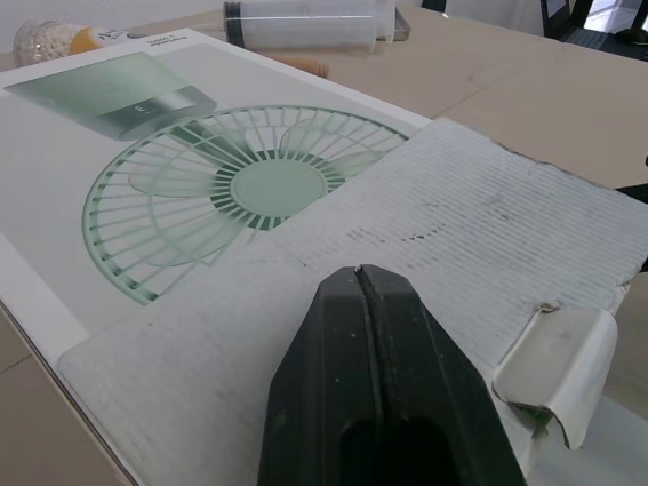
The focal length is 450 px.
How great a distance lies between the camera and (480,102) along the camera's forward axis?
40.5cm

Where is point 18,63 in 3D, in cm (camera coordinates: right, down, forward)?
(-24.1, -14.2, 36.0)

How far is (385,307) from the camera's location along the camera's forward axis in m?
0.078

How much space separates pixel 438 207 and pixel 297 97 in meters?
0.089

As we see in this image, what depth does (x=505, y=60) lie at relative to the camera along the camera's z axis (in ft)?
1.638

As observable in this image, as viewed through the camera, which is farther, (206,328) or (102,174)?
(102,174)

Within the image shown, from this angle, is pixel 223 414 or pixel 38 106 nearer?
pixel 223 414

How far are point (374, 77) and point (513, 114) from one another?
137mm

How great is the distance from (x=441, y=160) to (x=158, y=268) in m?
0.100

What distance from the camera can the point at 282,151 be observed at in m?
0.162

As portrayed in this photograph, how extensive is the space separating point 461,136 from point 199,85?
0.380 ft

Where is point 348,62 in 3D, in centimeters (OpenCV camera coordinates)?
(2.5, -18.8, 46.8)

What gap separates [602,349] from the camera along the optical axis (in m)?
0.091

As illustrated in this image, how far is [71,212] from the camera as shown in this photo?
0.441 ft

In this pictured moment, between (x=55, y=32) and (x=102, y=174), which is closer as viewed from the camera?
(x=102, y=174)

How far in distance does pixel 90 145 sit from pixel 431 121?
12.8cm

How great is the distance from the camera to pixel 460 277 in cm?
11.4

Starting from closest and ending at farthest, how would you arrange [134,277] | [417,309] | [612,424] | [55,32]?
[417,309] → [134,277] → [612,424] → [55,32]

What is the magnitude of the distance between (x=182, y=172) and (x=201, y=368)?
0.079m

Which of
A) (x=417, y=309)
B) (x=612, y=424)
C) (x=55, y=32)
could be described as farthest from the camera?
(x=55, y=32)

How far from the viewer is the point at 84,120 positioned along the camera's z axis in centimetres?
17.5

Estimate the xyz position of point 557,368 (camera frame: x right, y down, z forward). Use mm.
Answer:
(47, 25, 88)

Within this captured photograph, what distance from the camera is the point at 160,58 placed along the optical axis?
0.224 m
